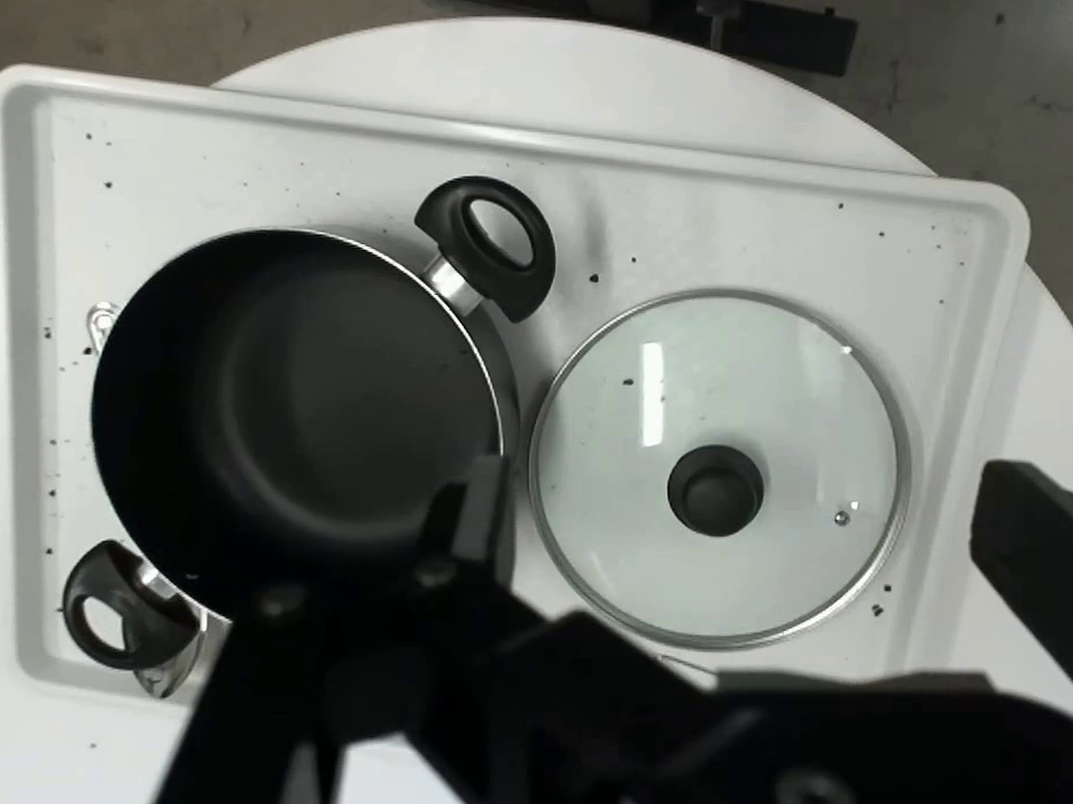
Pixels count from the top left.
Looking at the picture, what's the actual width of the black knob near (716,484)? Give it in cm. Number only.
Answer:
5.6
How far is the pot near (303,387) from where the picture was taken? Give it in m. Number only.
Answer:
0.592
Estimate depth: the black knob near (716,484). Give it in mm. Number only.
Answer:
507
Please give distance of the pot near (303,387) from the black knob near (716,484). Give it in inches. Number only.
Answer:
11.6
